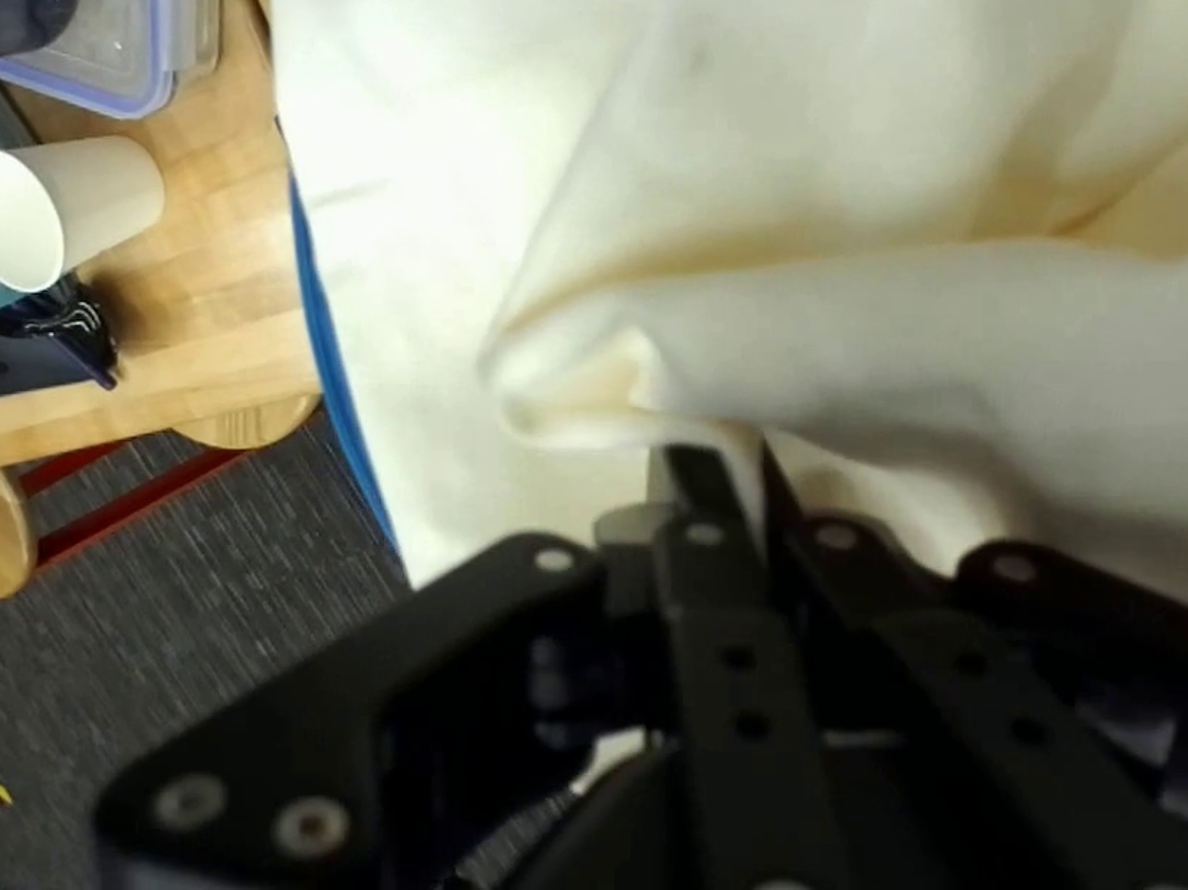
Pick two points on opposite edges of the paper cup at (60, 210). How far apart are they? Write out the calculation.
True size ≈ 7.1 cm
Opposite edges: (55, 145), (66, 271)
Apparent size = sqrt((66 - 55)^2 + (271 - 145)^2) = 126 px
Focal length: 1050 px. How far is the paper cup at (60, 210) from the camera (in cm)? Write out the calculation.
Depth = focal length * true size / apparent size = 1050 * 7.1 / 126 = 59.2 cm
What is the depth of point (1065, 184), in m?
0.18
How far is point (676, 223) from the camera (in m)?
0.18
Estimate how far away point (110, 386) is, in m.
0.73
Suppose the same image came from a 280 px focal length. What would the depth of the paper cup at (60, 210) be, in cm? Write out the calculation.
Depth = focal length * true size / apparent size = 280 * 7.1 / 126 = 15.8 cm
